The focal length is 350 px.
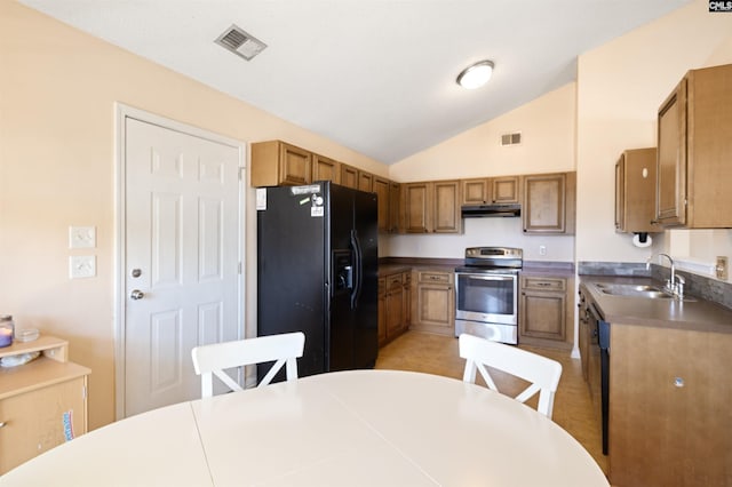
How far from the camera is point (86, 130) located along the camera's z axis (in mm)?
1867

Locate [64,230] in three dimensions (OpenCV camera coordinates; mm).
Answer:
(-1554, -68, 1782)

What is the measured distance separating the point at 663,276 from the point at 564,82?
8.42 feet

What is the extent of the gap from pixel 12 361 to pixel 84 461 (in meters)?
1.09

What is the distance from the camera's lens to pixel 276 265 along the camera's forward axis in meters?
2.84

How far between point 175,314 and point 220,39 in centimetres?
179

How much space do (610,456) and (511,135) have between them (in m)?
3.86

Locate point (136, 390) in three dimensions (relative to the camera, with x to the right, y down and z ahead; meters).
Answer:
(-1.39, 0.89, 2.10)

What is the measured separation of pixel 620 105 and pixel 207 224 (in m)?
3.95

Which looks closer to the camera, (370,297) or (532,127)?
(370,297)

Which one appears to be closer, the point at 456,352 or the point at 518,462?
the point at 518,462

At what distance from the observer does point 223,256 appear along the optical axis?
2.66 meters

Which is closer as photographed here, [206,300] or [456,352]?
[206,300]

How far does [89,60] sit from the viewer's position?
188 centimetres

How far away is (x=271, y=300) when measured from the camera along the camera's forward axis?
9.40 feet

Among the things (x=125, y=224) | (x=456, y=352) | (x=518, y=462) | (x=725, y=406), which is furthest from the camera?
(x=456, y=352)

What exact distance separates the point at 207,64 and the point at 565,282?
3.99 m

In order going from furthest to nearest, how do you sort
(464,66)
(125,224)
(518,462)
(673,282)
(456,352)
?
(456,352) > (464,66) > (673,282) > (125,224) > (518,462)

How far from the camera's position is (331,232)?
2.64 m

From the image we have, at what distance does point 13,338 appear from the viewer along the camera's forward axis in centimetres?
150

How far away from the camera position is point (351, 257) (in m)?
2.90

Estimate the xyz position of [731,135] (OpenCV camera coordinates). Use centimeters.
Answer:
(163, -48, 154)

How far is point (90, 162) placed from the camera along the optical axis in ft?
6.20
